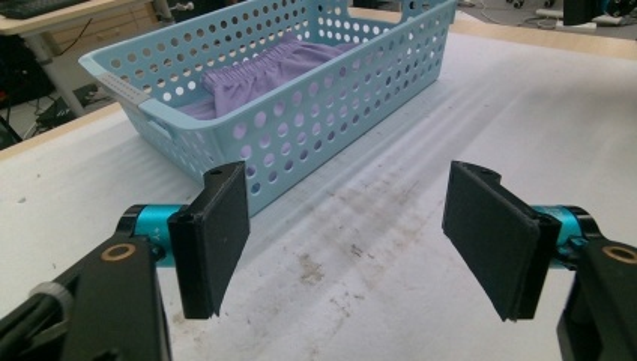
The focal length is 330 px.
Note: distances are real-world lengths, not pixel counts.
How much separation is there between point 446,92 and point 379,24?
0.118 meters

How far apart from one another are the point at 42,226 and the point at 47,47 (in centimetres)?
150.3

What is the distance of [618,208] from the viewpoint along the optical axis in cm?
20.6

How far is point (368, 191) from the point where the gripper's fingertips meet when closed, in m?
0.129

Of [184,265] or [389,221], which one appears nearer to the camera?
[184,265]

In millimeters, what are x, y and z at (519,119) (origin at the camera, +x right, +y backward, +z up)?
(180, -291, 55)

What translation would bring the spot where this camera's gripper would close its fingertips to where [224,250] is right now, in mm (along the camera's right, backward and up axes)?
(-34, 29, -11)

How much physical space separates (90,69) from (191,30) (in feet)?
0.380

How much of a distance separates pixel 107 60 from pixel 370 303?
0.303 meters

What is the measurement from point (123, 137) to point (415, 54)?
299 mm

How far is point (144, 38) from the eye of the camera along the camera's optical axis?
1.010 feet

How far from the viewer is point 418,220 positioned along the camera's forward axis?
21.5 centimetres

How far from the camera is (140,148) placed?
31.6 cm

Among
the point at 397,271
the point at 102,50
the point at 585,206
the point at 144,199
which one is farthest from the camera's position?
the point at 102,50

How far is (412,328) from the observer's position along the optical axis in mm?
163

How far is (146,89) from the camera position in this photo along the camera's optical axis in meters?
0.331

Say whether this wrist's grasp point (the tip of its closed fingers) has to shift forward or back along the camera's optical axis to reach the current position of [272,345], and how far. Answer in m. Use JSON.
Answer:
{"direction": "forward", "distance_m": 0.050}

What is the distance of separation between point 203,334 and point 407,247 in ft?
0.412

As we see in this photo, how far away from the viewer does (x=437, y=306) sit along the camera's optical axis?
0.170 m

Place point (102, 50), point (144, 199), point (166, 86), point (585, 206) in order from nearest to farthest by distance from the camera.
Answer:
point (585, 206)
point (144, 199)
point (102, 50)
point (166, 86)

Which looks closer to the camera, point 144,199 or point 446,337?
point 446,337

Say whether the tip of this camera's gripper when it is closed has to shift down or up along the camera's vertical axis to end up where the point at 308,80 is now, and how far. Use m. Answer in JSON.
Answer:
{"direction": "up", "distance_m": 0.070}

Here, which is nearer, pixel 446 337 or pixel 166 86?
pixel 446 337

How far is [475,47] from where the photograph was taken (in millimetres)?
423

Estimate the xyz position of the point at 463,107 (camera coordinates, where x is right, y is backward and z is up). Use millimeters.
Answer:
(141, -316, 71)

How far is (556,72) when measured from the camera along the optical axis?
351 millimetres

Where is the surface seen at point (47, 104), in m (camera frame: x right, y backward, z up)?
(-1.651, -1.966, 0.463)
